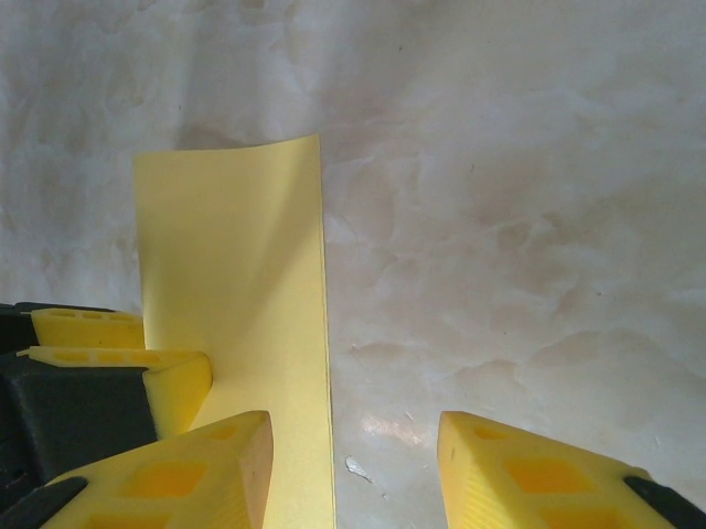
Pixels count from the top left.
distance the surface at (x=621, y=42) to the surface at (x=391, y=402): 12.4 cm.
range to the table at (x=520, y=220): 12.3 cm.
the surface at (x=621, y=42) depth estimate: 10.6 cm.
sensor-to-surface at (x=68, y=165) distance: 26.2 cm.
the surface at (x=377, y=349) vs the surface at (x=597, y=472) closest: The surface at (x=597, y=472).
measured depth of the surface at (x=288, y=185): 16.8 cm.
the table at (x=520, y=220) → the surface at (x=597, y=472) length: 7.4 cm.
